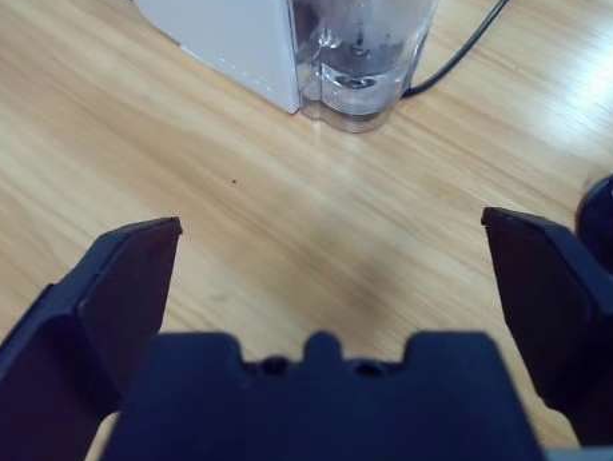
**Which object has the greater depth, the spot at pixel (x=222, y=51) or the spot at pixel (x=464, y=410)? Return JSON.**
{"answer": "spot at pixel (x=222, y=51)"}

**What's the depth of the spot at pixel (x=115, y=110) in this frame? Measure in centimeters. Return JSON.**
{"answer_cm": 34.2}

**As seen in the photo, which lies farther from the camera: the spot at pixel (x=465, y=309) or the spot at pixel (x=8, y=50)? Return JSON.**
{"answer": "spot at pixel (x=8, y=50)"}

**What distance is the spot at pixel (x=171, y=123) from the camera at? Measure in centimeters. Return JSON.**
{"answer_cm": 33.5}

**I want to know how far the spot at pixel (x=131, y=134) is from the camera. Measure in centimeters. Return JSON.**
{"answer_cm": 33.4}

**Please estimate how far the spot at pixel (x=465, y=309) lies from the spot at pixel (x=171, y=123). Measure in centimeters. Return JSON.**
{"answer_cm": 27.2}

**What's the as-the-crow-flies distance from the spot at pixel (x=222, y=51) to the spot at pixel (x=8, y=50)? Measure in centimeters. Return JSON.**
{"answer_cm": 21.5}

